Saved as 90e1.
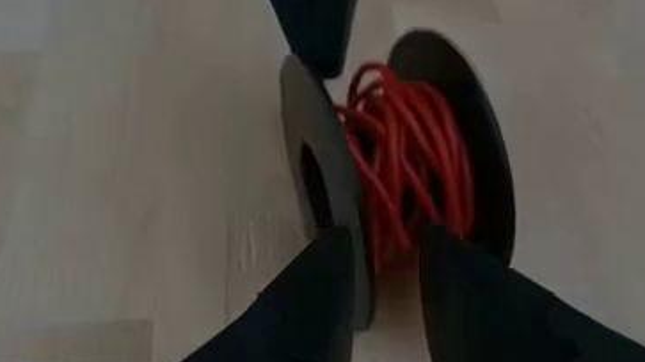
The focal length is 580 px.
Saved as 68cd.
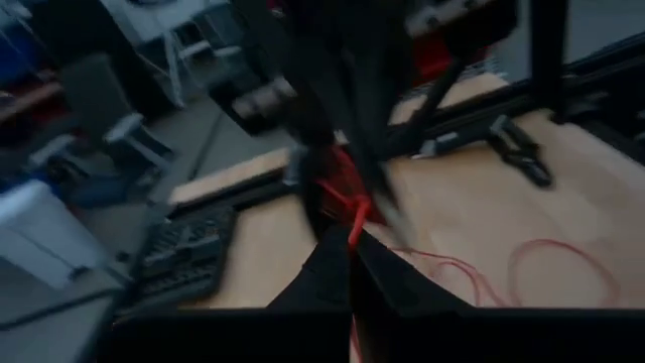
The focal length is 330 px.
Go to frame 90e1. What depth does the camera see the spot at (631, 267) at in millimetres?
approximately 172 mm

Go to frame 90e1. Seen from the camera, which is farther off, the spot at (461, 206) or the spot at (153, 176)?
the spot at (153, 176)

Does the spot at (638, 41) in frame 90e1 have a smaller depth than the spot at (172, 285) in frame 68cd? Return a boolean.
true

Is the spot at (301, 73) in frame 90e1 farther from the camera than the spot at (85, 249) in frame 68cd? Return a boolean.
false

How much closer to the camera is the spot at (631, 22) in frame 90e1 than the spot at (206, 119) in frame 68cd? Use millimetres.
3587 mm

